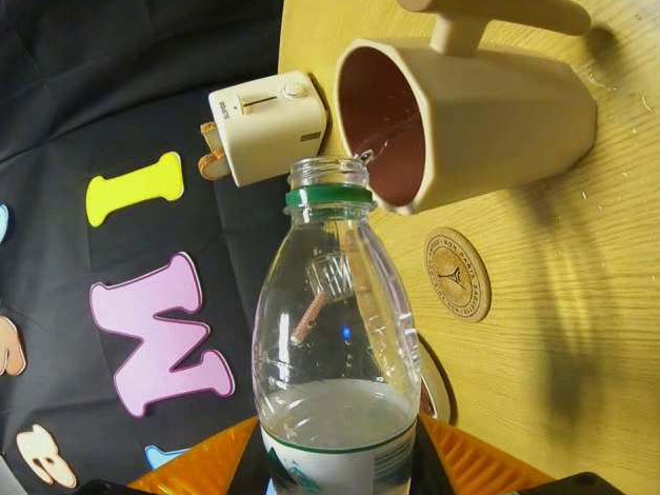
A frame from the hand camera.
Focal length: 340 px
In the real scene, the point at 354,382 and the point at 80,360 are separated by eighty-six centimetres, point to point.
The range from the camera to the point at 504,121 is ten centimetres.
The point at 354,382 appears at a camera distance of ten centimetres.
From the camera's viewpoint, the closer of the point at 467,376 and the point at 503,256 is the point at 503,256.
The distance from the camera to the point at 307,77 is forty-six centimetres.
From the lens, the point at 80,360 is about sixty-four centimetres away.
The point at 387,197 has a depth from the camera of fifteen centimetres.
